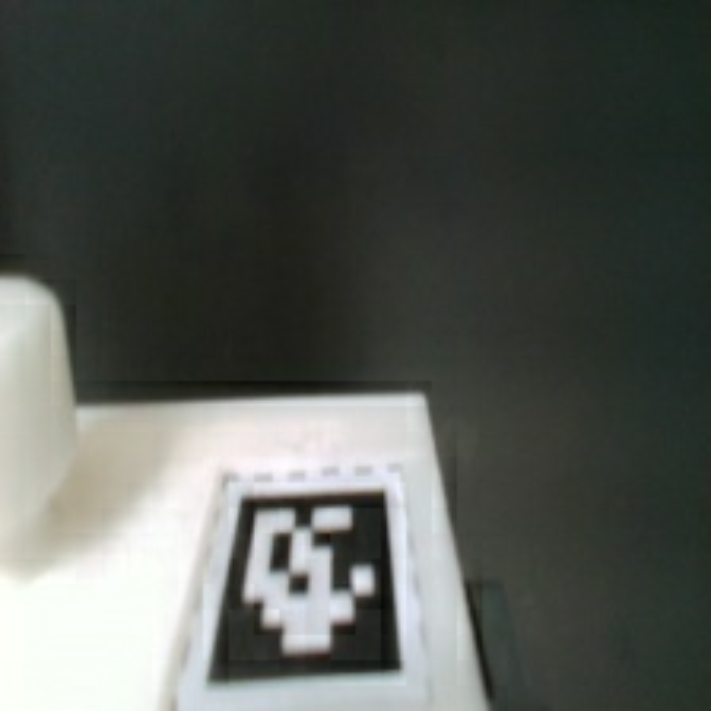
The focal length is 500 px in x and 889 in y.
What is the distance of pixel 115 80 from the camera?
11.9cm

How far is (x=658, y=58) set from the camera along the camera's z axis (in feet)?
0.409

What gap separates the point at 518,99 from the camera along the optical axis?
12.5cm

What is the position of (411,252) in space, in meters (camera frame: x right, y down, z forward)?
(0.013, -0.014, 0.131)

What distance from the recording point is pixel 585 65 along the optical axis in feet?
0.407

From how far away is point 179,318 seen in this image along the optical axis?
0.132 m

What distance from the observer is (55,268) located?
0.128 metres

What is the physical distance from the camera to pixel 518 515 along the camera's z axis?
15.0 centimetres

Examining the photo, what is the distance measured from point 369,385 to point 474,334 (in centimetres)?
3.0

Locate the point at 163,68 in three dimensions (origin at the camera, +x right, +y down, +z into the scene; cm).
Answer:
(-4.7, -3.7, 11.9)

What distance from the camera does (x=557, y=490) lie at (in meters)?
0.149

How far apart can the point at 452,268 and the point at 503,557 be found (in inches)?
2.16

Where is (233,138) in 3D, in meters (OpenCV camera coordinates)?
(-0.031, -0.029, 0.123)

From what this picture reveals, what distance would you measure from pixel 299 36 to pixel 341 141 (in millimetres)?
17

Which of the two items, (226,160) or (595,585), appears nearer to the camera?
(226,160)

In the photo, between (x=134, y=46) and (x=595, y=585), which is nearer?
(x=134, y=46)

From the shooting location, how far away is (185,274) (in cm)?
12.9

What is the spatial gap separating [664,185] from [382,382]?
0.079m

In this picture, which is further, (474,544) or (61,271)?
(474,544)

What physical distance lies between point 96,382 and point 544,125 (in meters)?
0.122

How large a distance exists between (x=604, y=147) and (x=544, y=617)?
8.2 cm
